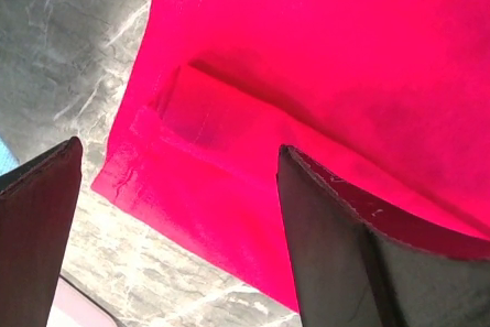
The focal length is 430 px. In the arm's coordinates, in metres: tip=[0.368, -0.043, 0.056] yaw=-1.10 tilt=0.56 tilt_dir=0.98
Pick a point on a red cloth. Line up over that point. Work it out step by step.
Red cloth: pixel (349, 11)
Spot straight below the gripper: (202, 120)
Offset right in the picture ≈ 0.051 m
Offset up in the picture ≈ 0.046 m
Picture right, in the arm's axes = (cos(yaw), sin(yaw)) = (cos(-1.10), sin(-1.10)) = (0.454, -0.891)
Picture up, in the arm's axes = (-sin(yaw), cos(yaw)) = (0.891, 0.454)
Move = offset right × picture right + offset up × picture up = 0.051 × (0.454, -0.891) + 0.046 × (0.891, 0.454) = (0.064, -0.025) m
Goal = tip + move = (0.368, -0.043) + (0.064, -0.025) = (0.432, -0.068) m
Distance to move = √(0.064² + (-0.025)²) = 0.069 m
Already lined up (within 0.02 m)? 0.069 ≥ 0.02, so no
